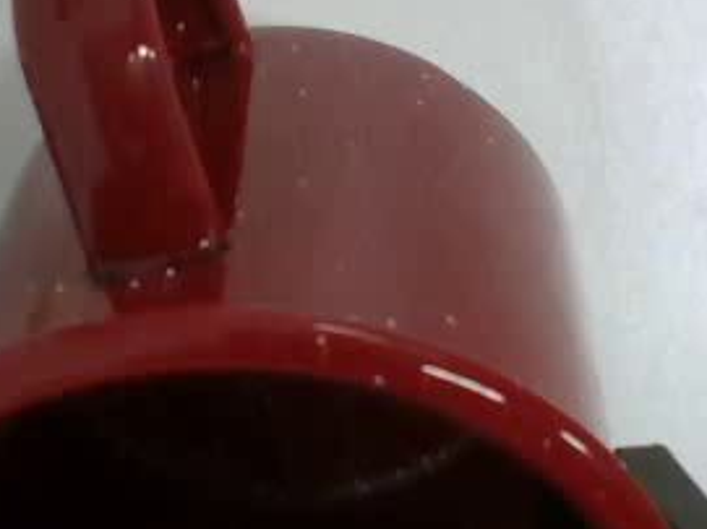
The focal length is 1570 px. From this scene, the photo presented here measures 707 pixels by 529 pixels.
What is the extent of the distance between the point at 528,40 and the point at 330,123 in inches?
3.81

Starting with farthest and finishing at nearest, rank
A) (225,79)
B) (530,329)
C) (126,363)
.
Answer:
(225,79) → (530,329) → (126,363)

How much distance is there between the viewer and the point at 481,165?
0.631 ft

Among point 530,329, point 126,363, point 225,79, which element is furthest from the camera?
point 225,79

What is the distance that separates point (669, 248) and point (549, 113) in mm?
32

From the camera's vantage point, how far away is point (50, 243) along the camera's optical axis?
16.0cm

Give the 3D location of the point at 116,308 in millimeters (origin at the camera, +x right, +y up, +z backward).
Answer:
(-21, -4, -138)

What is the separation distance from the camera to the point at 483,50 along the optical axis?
0.272 metres

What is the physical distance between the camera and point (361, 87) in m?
0.199

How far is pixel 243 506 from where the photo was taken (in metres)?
0.239

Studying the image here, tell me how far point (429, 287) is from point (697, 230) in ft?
0.451

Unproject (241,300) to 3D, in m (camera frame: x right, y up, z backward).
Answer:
(-0.010, -0.003, -0.138)

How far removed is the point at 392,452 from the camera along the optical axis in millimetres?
241

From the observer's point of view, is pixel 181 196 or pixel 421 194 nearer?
pixel 181 196

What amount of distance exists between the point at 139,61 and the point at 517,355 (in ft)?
0.146

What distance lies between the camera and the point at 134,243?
0.477ft

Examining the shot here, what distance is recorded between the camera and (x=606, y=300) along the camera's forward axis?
0.279 metres

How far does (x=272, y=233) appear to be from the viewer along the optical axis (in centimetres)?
15.3

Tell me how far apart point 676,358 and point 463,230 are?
0.399 feet

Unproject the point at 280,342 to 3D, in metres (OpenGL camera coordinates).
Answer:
(-0.006, -0.007, -0.137)

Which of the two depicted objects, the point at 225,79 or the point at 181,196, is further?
the point at 225,79
